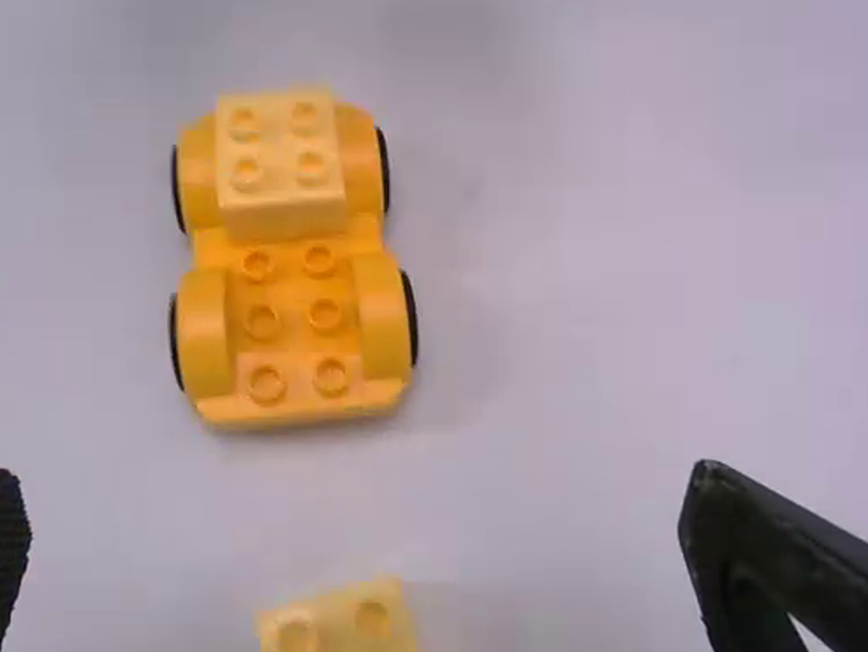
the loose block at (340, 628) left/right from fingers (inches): 0.1 to the left
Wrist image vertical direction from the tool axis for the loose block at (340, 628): down
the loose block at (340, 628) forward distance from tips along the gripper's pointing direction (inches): 1.0
